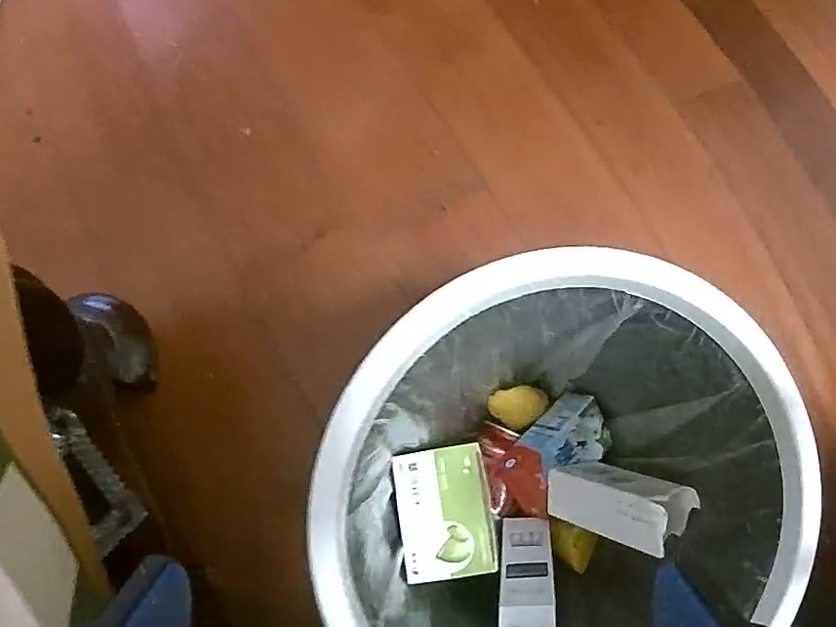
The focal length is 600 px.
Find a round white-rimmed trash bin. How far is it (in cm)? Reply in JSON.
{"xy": [333, 449], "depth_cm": 24.6}
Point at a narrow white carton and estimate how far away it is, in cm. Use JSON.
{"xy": [525, 591], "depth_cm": 35.2}
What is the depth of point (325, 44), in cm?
55.1
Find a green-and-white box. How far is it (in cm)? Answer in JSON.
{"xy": [446, 524], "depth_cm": 37.1}
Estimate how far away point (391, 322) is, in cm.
52.7
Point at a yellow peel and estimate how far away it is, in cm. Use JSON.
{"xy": [517, 398], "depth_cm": 44.0}
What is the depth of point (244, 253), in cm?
53.0
